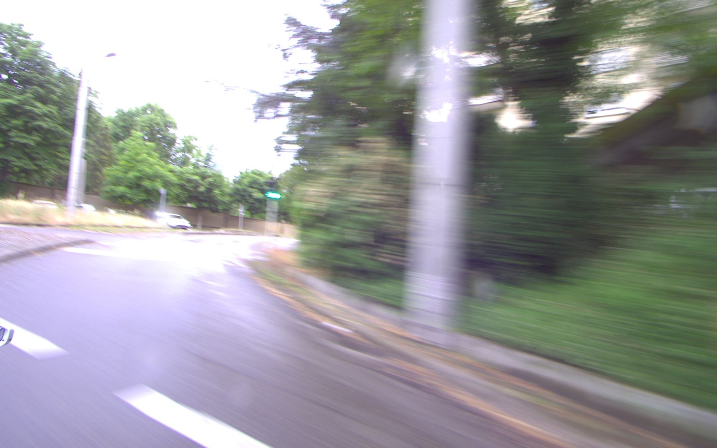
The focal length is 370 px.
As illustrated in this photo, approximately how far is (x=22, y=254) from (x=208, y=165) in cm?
3702

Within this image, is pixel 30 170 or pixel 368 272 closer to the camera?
pixel 368 272

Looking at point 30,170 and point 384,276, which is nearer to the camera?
point 384,276

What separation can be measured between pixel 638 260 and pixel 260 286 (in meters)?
7.04

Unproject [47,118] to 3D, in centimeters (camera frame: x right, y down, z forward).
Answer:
(-2485, -884, 2933)

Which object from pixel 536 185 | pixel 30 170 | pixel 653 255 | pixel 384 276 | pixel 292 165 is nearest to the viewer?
pixel 653 255

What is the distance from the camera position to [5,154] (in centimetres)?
2864

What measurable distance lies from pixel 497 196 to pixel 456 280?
1.68m

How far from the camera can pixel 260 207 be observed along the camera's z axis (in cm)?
4614

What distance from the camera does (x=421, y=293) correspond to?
4.94 metres

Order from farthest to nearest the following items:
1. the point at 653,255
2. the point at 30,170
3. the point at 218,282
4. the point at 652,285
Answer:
the point at 30,170 > the point at 218,282 > the point at 653,255 > the point at 652,285

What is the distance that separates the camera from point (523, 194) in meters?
5.08

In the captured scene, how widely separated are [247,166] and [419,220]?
4433 centimetres

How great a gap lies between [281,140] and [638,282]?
7.74m

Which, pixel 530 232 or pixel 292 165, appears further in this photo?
pixel 292 165

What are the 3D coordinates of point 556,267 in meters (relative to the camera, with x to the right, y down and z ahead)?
(2.83, 0.47, 5.31)

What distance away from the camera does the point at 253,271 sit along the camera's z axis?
1051cm

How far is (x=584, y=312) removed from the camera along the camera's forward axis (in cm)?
448

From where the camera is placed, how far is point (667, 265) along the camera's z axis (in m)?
3.84

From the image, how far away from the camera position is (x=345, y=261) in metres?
6.58

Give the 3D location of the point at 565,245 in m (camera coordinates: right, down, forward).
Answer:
(2.80, 0.16, 5.03)

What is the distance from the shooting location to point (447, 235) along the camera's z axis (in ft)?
16.1

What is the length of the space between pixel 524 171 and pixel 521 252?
3.74ft
